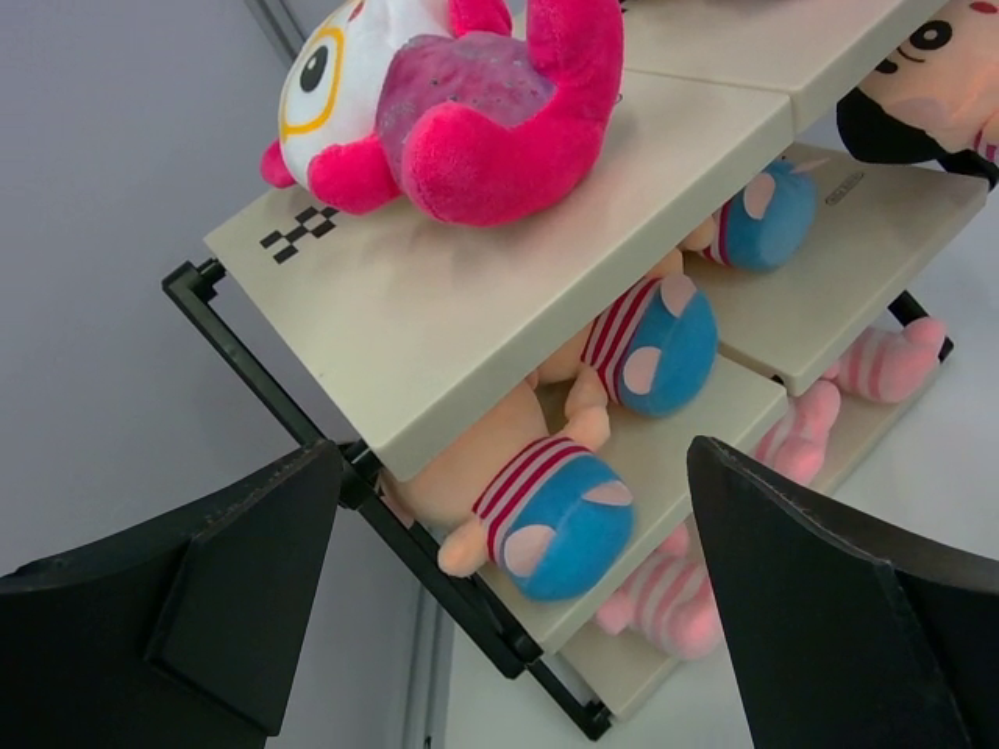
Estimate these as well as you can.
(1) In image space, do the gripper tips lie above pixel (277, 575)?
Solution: Yes.
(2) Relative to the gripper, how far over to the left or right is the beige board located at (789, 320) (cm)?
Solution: 19.6 cm right.
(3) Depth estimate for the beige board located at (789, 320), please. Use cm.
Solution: 43.0 cm.
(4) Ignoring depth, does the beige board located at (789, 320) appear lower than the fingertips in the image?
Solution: No.
